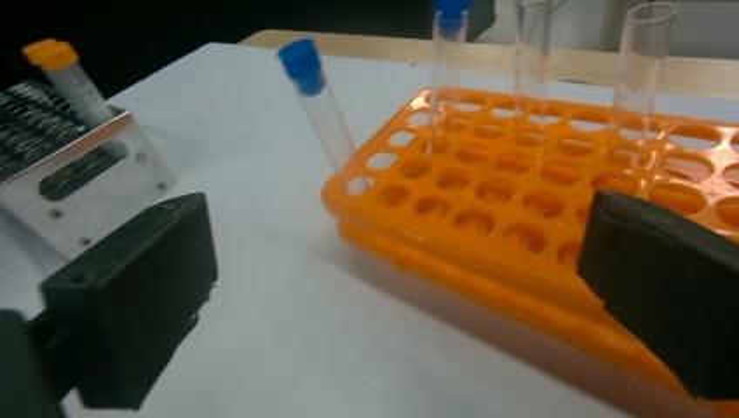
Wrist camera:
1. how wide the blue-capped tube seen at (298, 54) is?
1.4 cm
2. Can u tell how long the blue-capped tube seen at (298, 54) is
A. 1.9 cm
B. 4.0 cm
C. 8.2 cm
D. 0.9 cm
C.
